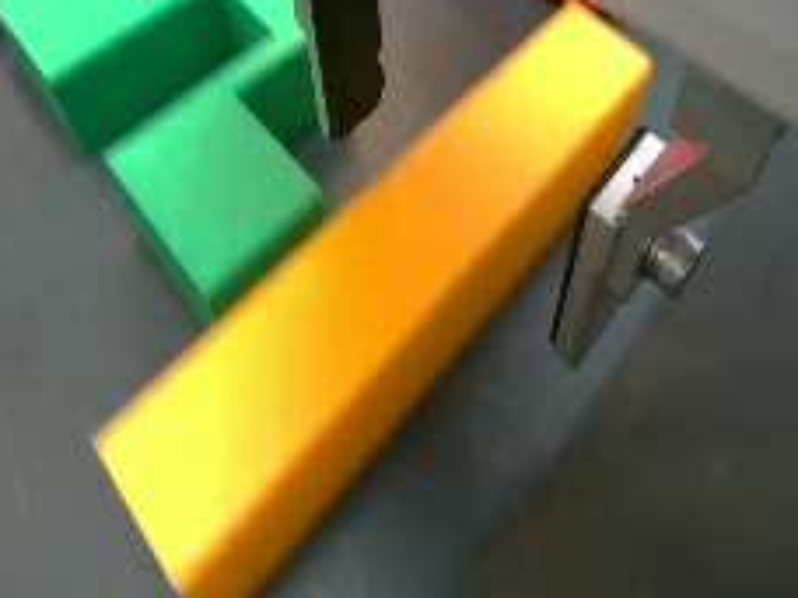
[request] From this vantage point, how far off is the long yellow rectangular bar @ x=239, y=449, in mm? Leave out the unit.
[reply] 133
